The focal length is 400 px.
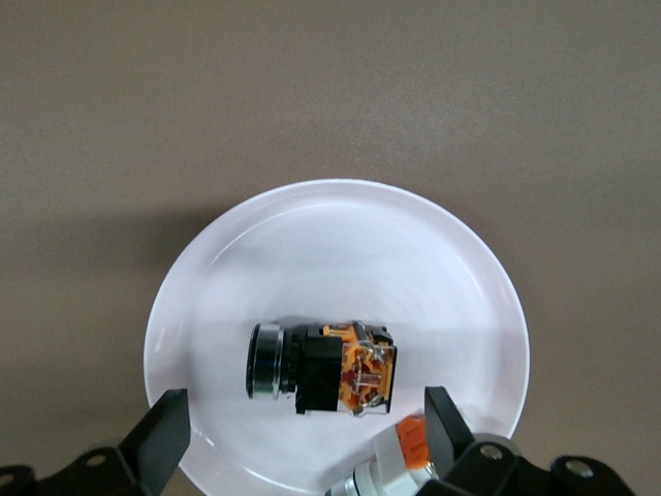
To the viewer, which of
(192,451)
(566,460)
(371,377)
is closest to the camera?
(566,460)

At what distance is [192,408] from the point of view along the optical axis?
204mm

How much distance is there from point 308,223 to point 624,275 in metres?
0.164

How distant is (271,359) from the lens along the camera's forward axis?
0.177 meters

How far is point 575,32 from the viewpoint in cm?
18.4

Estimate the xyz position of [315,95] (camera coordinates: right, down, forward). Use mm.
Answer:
(-8, -72, 188)

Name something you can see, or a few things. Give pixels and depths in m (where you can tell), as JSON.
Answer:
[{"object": "plate", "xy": [341, 238], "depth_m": 0.193}, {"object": "orange block", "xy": [322, 368], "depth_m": 0.177}, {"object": "orange band", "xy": [413, 440]}]

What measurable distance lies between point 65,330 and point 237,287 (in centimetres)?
9.3

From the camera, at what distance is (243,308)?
0.653 ft

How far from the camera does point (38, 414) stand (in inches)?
8.27

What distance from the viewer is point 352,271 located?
0.646 feet

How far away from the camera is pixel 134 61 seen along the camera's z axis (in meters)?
0.184

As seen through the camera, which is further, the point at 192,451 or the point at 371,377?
the point at 192,451

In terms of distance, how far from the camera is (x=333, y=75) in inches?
7.33

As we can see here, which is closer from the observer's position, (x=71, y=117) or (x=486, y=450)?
(x=486, y=450)

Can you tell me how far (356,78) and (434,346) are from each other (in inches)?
5.41

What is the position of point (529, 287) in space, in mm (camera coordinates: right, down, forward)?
(101, 20, 204)

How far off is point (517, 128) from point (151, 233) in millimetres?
186
